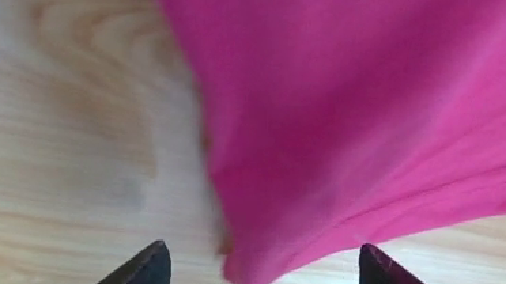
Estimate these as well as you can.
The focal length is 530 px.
Figure out the distance from the fingertips to the cloth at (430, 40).
A) 74mm
B) 42mm
C) 130mm
D) 227mm
A
